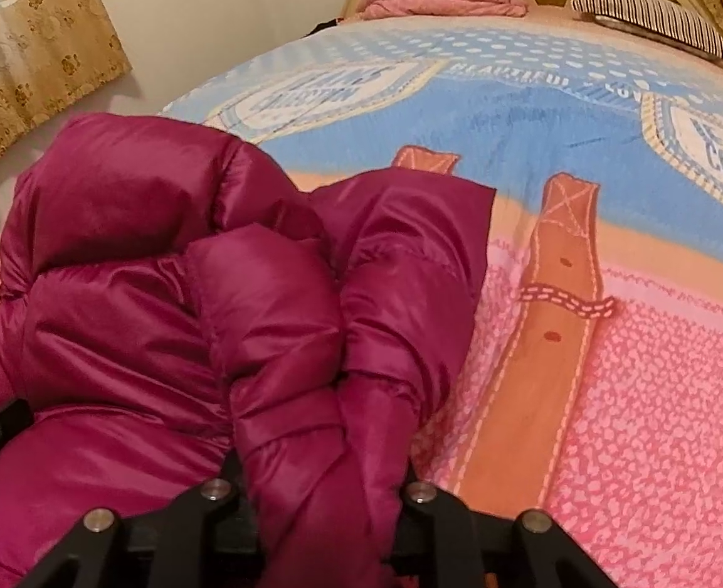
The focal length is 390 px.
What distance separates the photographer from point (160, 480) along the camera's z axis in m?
0.087

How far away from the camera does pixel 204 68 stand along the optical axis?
1462 millimetres

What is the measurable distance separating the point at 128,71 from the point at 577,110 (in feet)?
5.161

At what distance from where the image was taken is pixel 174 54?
1.305 m

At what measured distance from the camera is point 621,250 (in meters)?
0.163

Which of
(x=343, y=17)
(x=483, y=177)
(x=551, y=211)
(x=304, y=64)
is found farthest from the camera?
(x=343, y=17)

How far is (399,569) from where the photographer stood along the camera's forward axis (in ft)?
0.210

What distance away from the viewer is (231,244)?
9.6 centimetres

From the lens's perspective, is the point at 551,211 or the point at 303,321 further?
the point at 551,211

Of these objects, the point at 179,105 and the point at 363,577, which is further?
the point at 179,105

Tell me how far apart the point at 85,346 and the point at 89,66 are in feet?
5.000

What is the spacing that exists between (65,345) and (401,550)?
0.117 metres

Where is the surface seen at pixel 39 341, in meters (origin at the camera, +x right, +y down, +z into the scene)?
(-0.110, 0.015, 0.097)

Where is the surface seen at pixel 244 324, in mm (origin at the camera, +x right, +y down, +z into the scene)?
(-27, 7, 87)

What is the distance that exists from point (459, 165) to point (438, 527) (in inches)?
8.75

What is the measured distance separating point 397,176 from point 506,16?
45.75 inches

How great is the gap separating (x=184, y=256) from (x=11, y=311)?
0.105 meters

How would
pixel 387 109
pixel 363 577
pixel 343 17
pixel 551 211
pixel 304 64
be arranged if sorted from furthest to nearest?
pixel 343 17, pixel 304 64, pixel 387 109, pixel 551 211, pixel 363 577

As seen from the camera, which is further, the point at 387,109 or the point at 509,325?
the point at 387,109

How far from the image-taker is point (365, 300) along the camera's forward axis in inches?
3.98

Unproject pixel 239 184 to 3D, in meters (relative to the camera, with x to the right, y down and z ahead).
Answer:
(-0.035, -0.033, 0.105)

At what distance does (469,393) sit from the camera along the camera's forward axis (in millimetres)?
132

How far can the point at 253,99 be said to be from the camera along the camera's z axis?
18.10 inches
